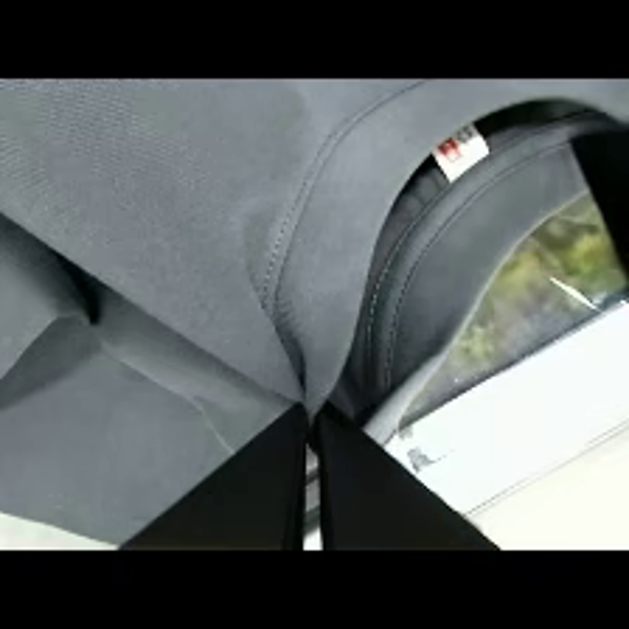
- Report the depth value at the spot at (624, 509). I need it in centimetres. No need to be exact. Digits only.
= 32
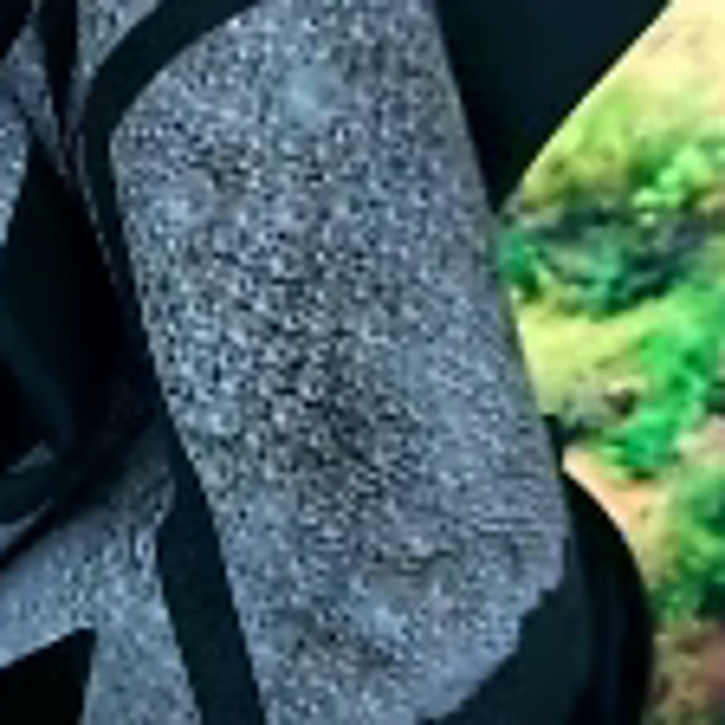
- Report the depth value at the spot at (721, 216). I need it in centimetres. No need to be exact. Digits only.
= 26
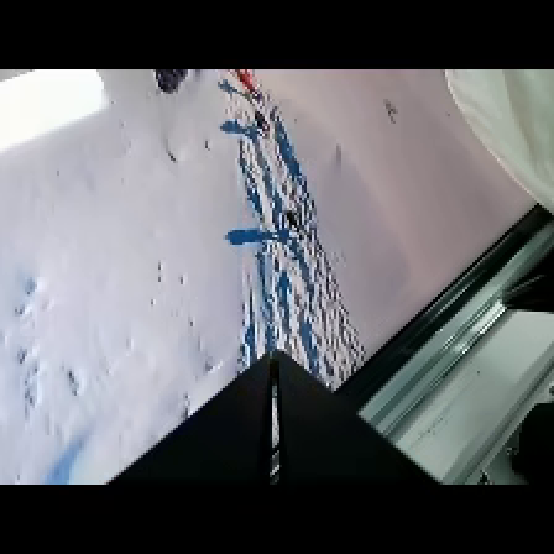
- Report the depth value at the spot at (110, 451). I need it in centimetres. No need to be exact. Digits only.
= 39
